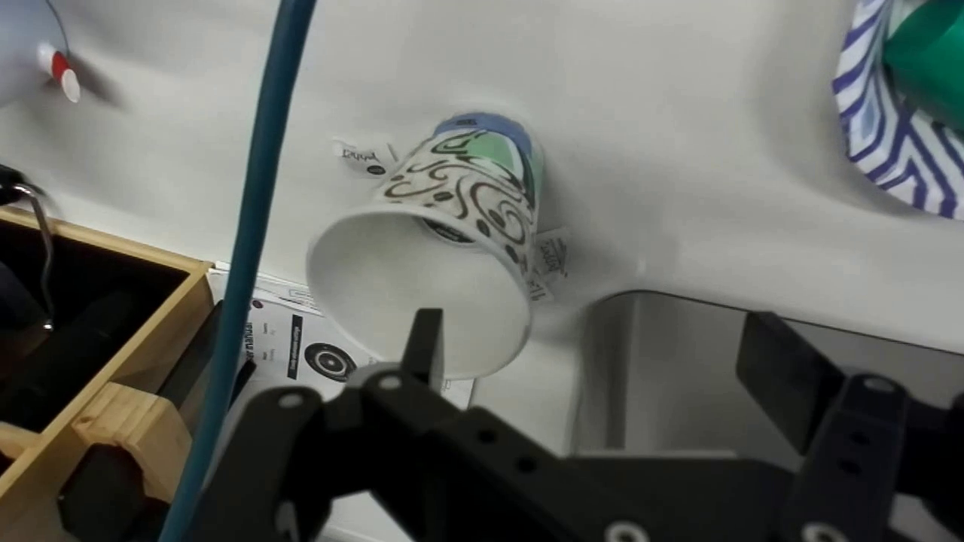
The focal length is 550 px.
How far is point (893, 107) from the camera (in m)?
0.217
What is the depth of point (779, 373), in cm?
13.9
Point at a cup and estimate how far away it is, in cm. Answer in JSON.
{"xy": [426, 249], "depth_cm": 25.4}
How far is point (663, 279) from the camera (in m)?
0.316
